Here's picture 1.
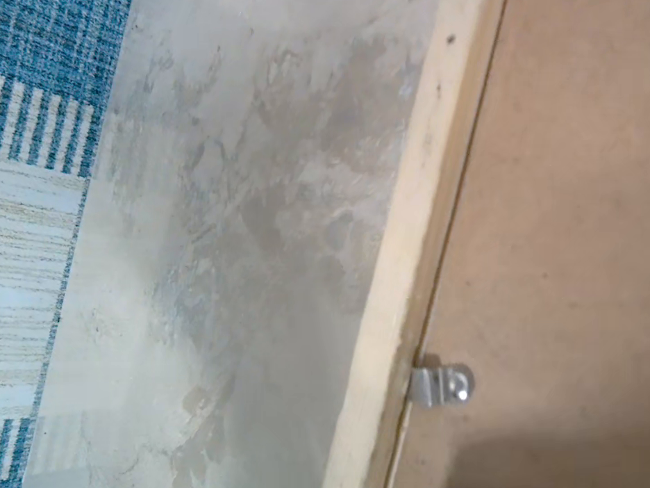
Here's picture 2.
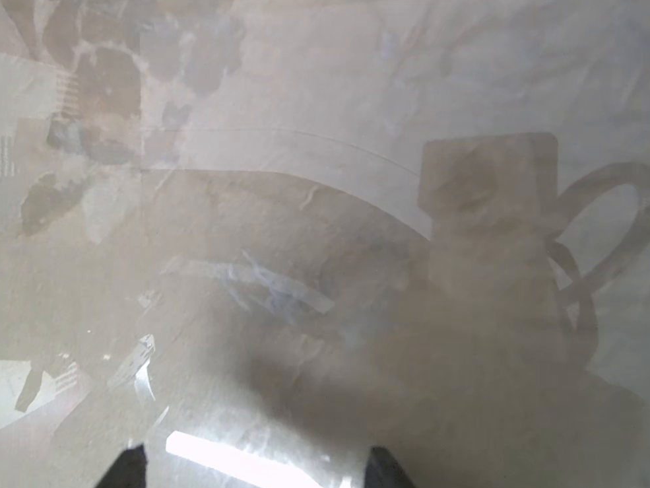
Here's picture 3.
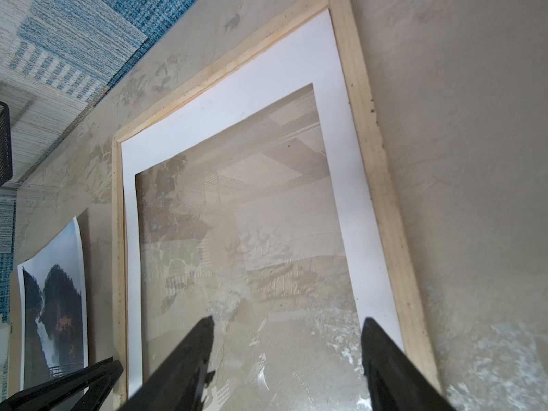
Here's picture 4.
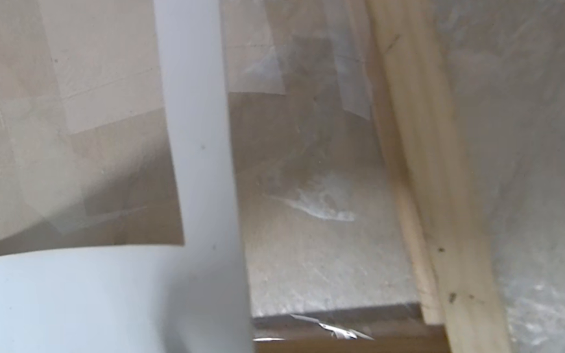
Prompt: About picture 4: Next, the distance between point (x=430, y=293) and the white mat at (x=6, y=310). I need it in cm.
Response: 18.3

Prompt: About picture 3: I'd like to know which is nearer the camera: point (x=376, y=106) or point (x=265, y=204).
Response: point (x=376, y=106)

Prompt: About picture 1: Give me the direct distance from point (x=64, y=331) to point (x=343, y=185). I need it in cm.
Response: 39.0

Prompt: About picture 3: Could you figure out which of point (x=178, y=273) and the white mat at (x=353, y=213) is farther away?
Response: point (x=178, y=273)

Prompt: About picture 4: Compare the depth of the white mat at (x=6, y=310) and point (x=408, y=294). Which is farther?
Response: white mat at (x=6, y=310)

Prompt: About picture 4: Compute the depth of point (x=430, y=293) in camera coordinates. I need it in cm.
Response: 15.1

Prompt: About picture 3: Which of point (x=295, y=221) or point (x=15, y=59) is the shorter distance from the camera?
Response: point (x=295, y=221)

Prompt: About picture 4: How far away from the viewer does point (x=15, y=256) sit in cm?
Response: 18.8

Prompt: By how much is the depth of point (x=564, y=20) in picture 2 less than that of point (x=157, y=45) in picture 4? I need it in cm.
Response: 6.6

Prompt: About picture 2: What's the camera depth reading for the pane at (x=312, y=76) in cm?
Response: 10.0

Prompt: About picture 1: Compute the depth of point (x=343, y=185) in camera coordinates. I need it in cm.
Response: 16.5

